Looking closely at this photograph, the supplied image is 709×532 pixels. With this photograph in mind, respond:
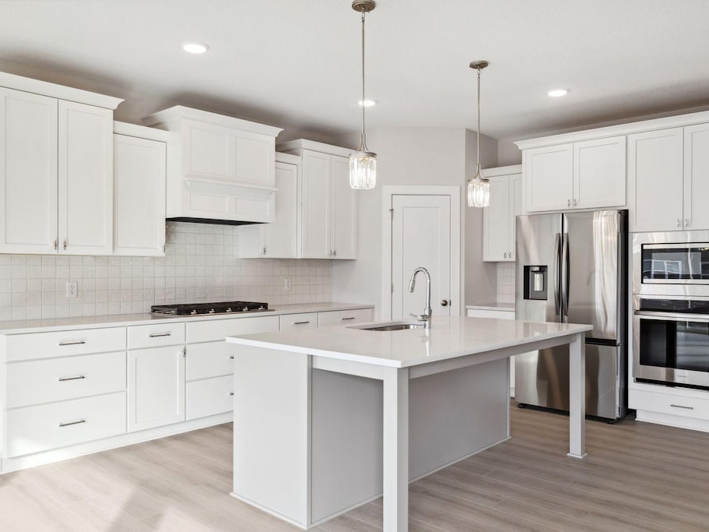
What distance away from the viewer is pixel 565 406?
15.3 ft

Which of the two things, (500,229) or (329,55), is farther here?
(500,229)

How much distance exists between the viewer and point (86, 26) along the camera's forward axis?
329 centimetres

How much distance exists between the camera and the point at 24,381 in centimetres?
340

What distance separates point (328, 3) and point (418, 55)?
2.96 ft

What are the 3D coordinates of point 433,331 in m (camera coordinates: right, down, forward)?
(0.46, 0.38, 3.31)

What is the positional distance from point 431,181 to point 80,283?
324 cm

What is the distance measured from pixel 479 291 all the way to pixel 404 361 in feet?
11.9

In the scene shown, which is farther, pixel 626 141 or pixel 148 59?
pixel 626 141

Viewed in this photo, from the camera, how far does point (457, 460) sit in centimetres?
358

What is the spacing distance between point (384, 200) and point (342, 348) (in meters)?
3.23

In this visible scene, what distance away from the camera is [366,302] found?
5737 mm

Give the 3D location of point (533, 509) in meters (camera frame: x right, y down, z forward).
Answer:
(0.90, 1.23, 2.86)

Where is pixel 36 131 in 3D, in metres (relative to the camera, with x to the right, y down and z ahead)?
(-2.01, -0.85, 3.64)

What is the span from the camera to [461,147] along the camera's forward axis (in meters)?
5.56

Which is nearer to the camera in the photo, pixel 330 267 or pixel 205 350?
pixel 205 350

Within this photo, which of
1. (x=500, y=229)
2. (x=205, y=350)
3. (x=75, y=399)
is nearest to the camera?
(x=75, y=399)

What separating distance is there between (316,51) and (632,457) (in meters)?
3.31

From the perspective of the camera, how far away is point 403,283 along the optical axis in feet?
18.4

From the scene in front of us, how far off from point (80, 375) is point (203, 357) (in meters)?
0.89

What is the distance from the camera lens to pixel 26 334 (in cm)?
341

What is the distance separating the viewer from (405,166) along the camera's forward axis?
18.4 feet

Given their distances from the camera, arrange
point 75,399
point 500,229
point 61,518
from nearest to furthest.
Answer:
point 61,518, point 75,399, point 500,229
